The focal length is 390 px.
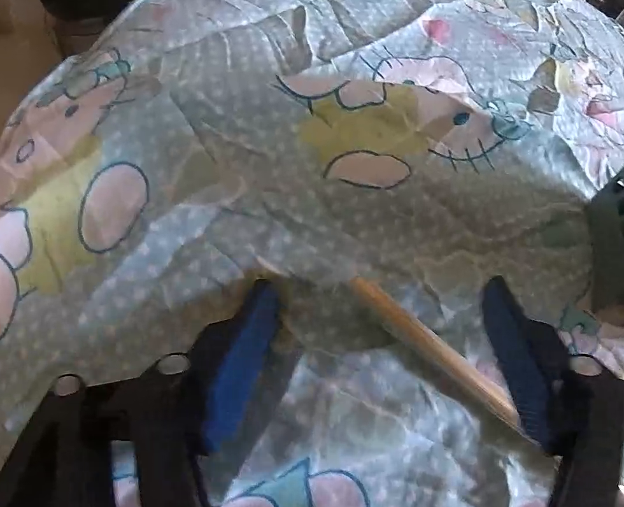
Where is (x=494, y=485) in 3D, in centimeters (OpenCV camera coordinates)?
(5.6, 8.0, 10.5)

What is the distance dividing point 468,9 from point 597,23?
258mm

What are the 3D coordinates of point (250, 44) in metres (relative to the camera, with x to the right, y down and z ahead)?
(-0.031, -0.094, 0.161)

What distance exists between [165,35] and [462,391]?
0.192 m

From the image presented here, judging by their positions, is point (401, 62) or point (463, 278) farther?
point (401, 62)

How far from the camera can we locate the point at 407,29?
197 millimetres

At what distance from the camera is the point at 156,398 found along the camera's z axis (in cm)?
7.4

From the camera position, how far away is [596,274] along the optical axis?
150 mm

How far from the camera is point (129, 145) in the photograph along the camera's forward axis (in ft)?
0.424

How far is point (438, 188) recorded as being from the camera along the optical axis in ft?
0.483

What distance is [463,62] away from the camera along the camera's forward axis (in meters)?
0.195

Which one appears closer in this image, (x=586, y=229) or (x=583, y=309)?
(x=583, y=309)

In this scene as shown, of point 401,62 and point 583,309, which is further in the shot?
point 401,62

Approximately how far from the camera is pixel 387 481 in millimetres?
102

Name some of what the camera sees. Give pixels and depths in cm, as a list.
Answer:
- single pale wooden chopstick (426, 343): 11.7 cm

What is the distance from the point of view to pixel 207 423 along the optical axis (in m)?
0.072

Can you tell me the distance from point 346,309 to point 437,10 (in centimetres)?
21.7

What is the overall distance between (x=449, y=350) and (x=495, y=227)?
5.9cm
